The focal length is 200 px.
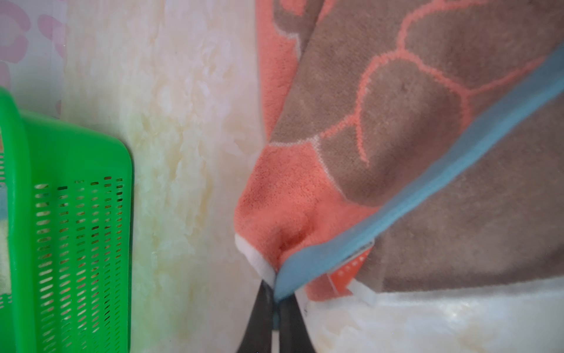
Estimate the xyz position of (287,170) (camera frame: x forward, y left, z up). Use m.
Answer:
(0.116, -0.007, 0.003)

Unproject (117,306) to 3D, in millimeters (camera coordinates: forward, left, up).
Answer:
(246, 196, -152)

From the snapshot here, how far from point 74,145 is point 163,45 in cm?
12.2

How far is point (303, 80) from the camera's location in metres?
0.10

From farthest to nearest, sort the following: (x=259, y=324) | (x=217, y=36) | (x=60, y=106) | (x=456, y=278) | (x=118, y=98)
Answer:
(x=60, y=106)
(x=118, y=98)
(x=217, y=36)
(x=456, y=278)
(x=259, y=324)

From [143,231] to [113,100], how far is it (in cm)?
15.8

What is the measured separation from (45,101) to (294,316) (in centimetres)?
50.9

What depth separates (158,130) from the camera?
21.1 cm

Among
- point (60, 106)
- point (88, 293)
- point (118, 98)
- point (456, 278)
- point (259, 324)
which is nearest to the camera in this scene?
point (259, 324)

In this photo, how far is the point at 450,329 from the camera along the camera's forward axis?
0.11 m

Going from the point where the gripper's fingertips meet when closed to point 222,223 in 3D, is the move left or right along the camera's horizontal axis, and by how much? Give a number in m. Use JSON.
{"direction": "left", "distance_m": 0.047}

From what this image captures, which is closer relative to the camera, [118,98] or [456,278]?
[456,278]

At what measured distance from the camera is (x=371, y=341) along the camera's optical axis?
12.6 cm

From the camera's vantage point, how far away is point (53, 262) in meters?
0.17

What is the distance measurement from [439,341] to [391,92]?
12.8 centimetres

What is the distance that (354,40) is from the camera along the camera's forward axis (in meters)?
0.10

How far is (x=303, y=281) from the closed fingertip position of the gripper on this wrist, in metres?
0.02

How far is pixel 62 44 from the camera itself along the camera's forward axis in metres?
0.32

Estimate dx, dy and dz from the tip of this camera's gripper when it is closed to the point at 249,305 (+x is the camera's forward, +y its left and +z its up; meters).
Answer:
(0.078, 0.022, -0.055)

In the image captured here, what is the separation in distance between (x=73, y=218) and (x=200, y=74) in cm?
17.2

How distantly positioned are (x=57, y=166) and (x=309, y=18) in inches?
8.81

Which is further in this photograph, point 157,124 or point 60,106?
point 60,106

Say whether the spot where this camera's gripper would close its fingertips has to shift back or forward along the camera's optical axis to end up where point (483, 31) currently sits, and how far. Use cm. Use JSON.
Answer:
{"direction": "back", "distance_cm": 1.8}

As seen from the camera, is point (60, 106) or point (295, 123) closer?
point (295, 123)

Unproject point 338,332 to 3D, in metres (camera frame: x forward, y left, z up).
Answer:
(0.137, -0.044, -0.101)

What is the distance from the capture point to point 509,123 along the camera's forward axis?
0.07 meters

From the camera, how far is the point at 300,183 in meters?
0.11
